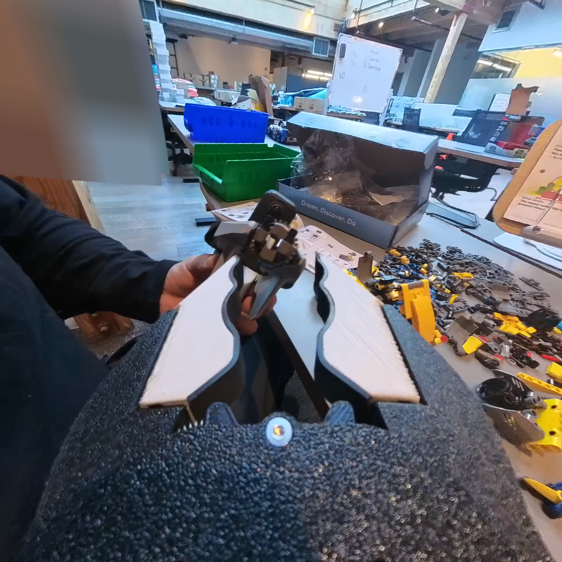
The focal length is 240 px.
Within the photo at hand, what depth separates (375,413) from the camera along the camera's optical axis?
62mm

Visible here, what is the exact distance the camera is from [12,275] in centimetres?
18.8

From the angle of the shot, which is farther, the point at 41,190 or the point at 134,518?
the point at 41,190

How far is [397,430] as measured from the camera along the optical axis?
56 mm

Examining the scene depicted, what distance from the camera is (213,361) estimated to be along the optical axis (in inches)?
2.82

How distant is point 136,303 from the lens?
0.292 m

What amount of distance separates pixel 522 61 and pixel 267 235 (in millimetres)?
7697

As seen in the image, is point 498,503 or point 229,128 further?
point 229,128

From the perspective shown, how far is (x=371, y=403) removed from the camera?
62 millimetres

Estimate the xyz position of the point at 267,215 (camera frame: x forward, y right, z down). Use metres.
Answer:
(0.284, -0.016, -0.079)

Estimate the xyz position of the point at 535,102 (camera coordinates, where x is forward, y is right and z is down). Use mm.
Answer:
(3749, 4052, -2846)

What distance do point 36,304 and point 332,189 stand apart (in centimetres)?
54.0

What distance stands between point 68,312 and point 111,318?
0.843 meters

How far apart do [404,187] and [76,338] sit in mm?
616

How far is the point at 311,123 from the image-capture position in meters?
0.509

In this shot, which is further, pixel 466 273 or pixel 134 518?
pixel 466 273

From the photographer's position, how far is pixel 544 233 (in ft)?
1.478
